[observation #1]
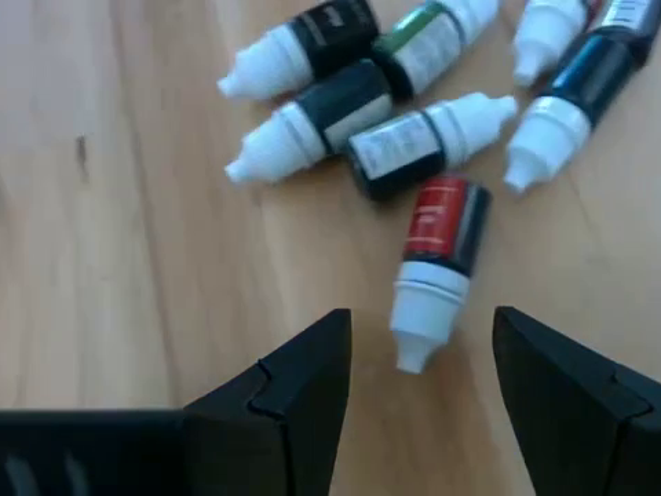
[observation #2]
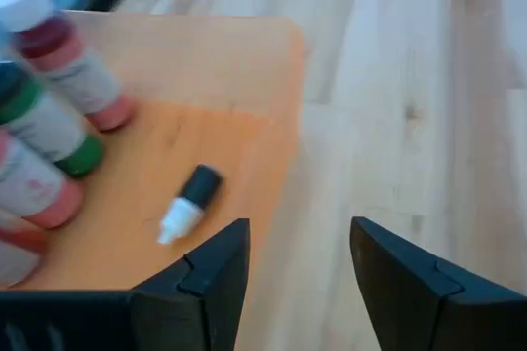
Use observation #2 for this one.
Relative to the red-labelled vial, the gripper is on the right.
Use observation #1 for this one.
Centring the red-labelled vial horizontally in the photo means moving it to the left.
